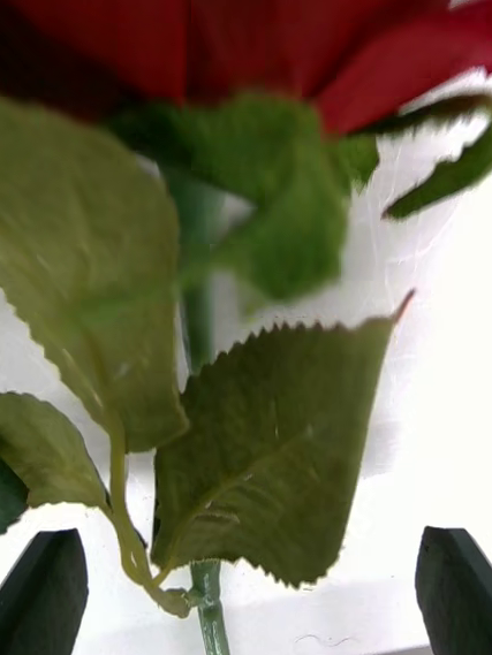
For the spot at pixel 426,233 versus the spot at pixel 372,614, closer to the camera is the spot at pixel 426,233.
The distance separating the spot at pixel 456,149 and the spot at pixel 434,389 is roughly 5 cm.
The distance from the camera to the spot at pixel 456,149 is 8 cm.
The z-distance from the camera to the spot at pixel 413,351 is 10 cm.
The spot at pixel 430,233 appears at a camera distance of 9 cm.
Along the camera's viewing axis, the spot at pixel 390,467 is 12 cm out.
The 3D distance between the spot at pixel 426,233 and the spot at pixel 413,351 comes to 3 cm.
